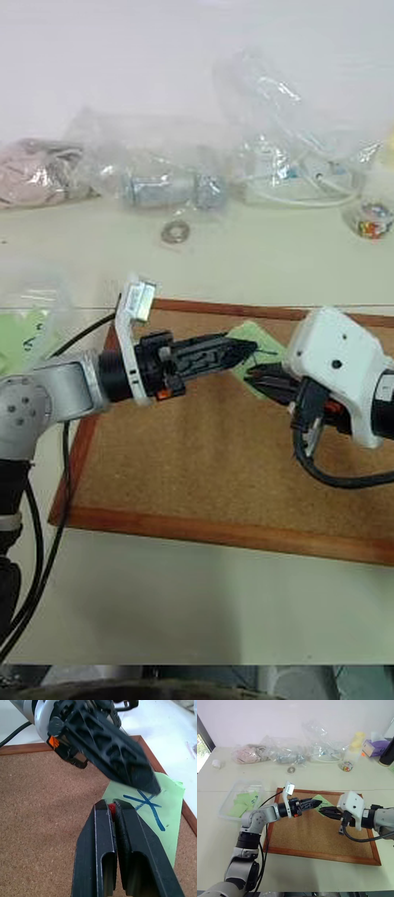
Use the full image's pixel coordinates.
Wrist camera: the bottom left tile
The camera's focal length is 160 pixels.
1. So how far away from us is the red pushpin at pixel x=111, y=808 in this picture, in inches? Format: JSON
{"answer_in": 3.4}
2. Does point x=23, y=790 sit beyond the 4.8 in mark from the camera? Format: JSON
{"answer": true}
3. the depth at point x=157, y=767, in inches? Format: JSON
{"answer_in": 11.7}
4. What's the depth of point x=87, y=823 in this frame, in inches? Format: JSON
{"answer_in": 2.9}
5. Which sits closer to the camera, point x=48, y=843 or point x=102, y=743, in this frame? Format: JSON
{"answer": "point x=102, y=743"}
